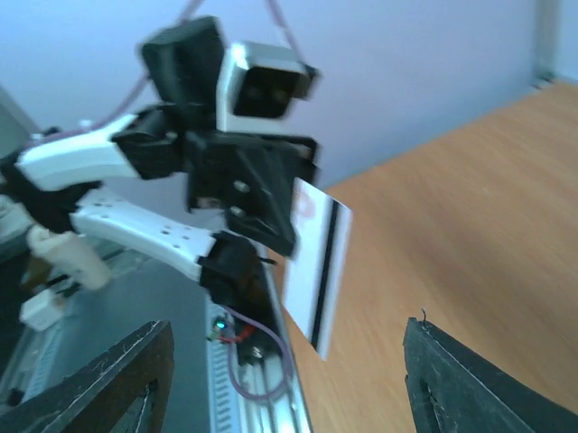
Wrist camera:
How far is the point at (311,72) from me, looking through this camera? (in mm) 222mm.
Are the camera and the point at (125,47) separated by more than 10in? Yes.
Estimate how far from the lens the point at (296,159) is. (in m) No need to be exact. 0.24m.
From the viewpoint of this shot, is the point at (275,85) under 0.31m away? Yes.
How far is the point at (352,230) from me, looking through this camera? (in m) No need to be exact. 0.64m.
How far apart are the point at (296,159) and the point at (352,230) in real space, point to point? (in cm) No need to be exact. 42cm.
